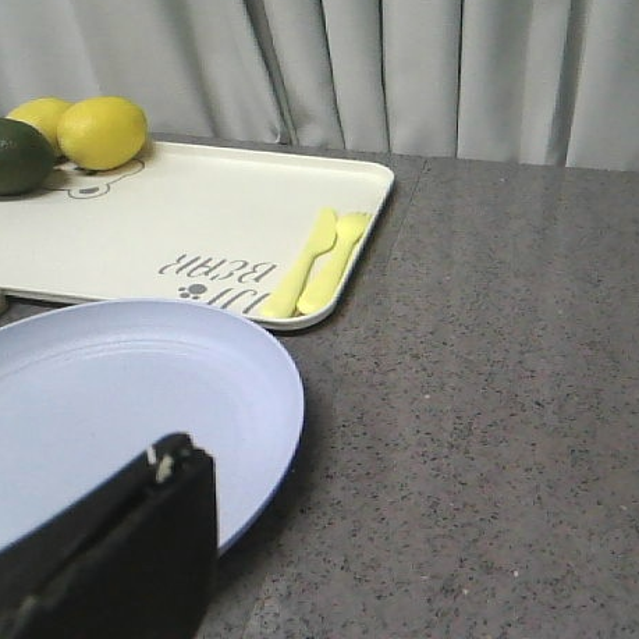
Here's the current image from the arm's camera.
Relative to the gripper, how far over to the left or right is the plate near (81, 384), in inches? 8.2 inches to the left.
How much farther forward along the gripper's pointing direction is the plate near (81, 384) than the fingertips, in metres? Approx. 0.271 metres.
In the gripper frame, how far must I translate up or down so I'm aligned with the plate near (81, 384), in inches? 5.1 inches down.
